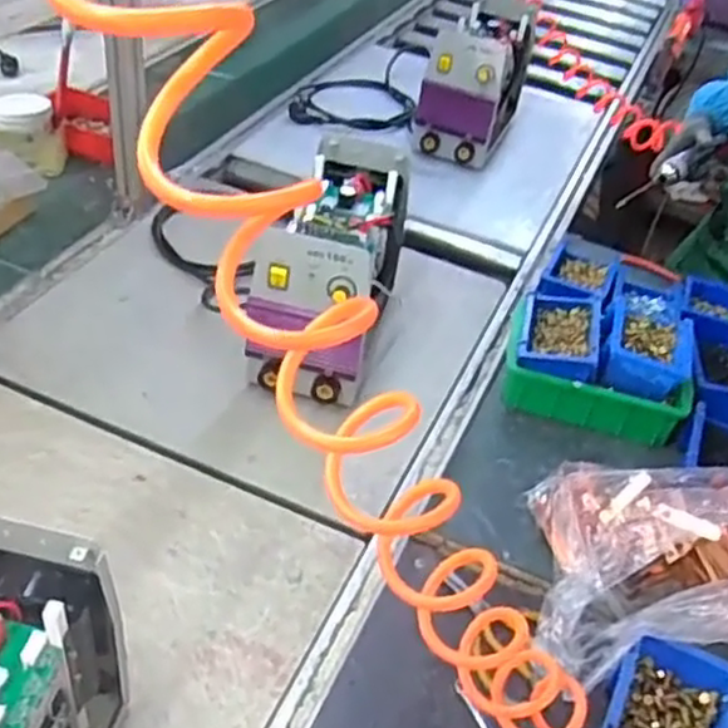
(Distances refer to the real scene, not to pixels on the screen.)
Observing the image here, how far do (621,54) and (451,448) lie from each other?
152.7cm

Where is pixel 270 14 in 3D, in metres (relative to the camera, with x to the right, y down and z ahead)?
(-0.252, -0.939, 2.314)

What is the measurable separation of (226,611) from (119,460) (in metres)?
0.243

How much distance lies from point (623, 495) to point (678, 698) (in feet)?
0.721

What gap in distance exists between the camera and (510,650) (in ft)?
1.823

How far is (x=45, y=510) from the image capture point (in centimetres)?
91.4

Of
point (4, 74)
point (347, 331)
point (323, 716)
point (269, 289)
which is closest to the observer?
point (347, 331)

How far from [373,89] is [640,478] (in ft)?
3.769

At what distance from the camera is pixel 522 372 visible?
1067 mm

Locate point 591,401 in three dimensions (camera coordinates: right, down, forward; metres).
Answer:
(0.289, 0.047, 1.066)

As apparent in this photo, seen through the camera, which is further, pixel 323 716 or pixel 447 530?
pixel 447 530

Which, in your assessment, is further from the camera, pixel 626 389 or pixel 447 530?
pixel 626 389

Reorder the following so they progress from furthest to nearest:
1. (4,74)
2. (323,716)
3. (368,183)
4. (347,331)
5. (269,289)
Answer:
1. (4,74)
2. (368,183)
3. (269,289)
4. (323,716)
5. (347,331)

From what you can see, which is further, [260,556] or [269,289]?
[269,289]

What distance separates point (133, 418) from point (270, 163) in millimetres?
693

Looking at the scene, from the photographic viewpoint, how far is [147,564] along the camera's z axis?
0.891 m

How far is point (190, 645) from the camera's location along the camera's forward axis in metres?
0.823

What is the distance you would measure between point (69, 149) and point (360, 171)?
615 mm

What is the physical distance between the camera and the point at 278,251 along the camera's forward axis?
3.256ft

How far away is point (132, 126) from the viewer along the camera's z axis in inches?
50.91

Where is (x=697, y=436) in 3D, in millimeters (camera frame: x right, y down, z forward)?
(398, 86, 1003)

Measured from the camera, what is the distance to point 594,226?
96.13 inches

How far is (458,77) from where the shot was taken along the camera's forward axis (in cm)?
154.6
